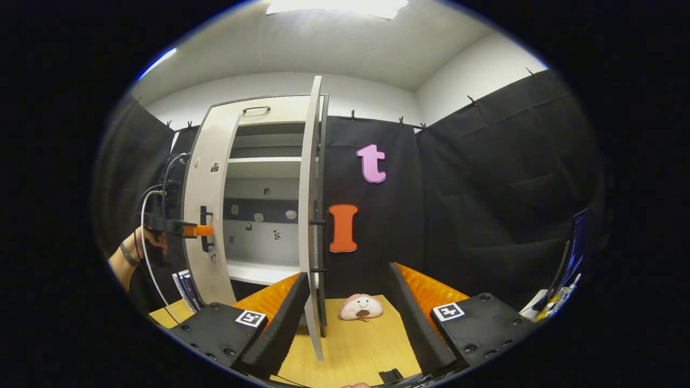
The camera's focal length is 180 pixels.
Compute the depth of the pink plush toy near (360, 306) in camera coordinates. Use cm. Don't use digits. sixty-three centimetres
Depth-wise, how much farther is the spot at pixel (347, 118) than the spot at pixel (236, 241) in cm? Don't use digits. thirty-nine centimetres
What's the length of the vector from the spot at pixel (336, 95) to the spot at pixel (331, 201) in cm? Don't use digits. one hundred sixty-four centimetres
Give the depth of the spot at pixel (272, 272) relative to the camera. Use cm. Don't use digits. fifty-five centimetres
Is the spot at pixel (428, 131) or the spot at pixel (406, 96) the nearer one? the spot at pixel (428, 131)
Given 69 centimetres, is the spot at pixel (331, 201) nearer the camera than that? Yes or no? no
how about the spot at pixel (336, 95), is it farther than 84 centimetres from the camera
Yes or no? yes
